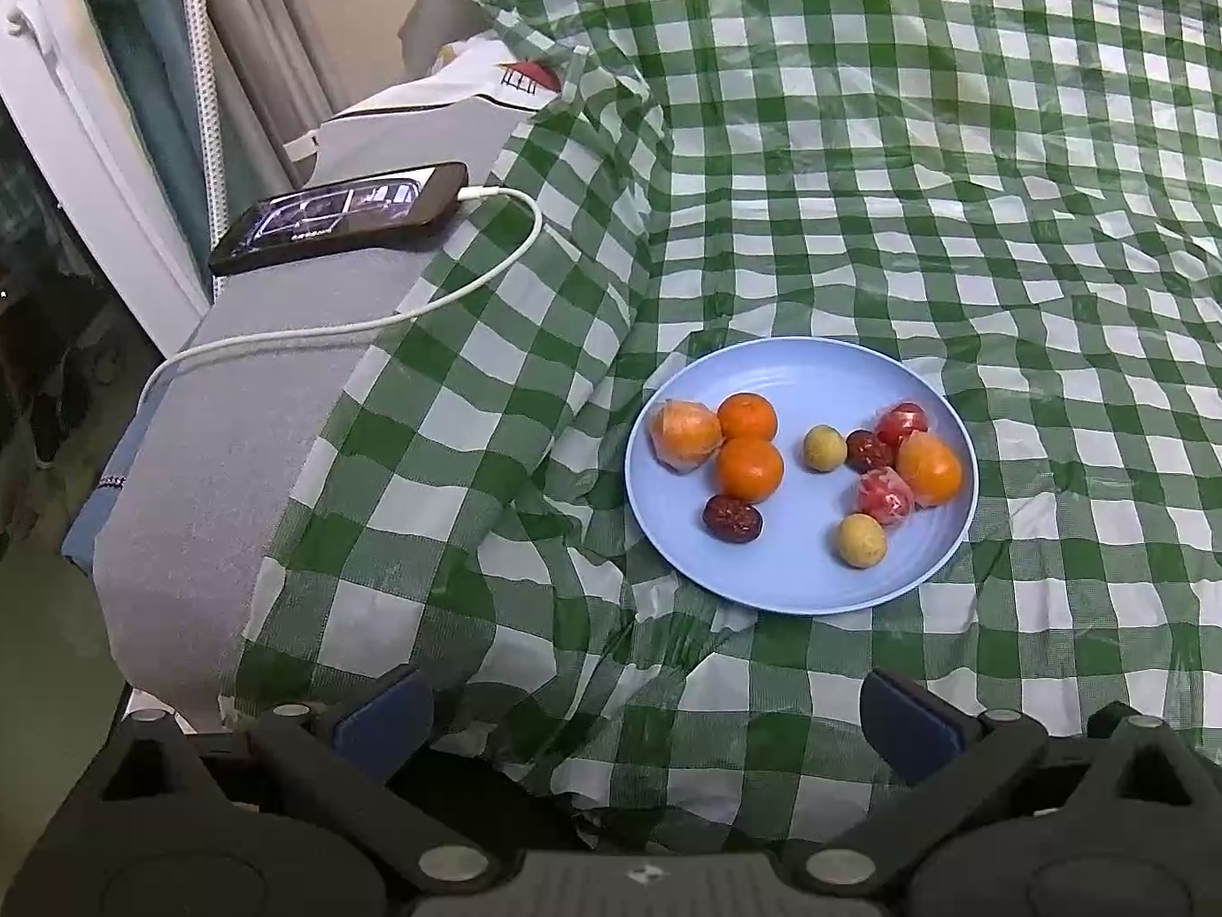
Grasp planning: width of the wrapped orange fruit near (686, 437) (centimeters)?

4.0 centimeters

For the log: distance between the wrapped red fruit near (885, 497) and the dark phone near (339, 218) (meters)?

0.345 meters

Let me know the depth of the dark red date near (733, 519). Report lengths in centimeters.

34.9 centimeters

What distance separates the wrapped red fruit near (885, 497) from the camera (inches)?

13.2 inches

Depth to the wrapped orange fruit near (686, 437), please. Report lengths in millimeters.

372 millimeters

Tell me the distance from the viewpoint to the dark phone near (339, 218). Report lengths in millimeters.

324 millimeters

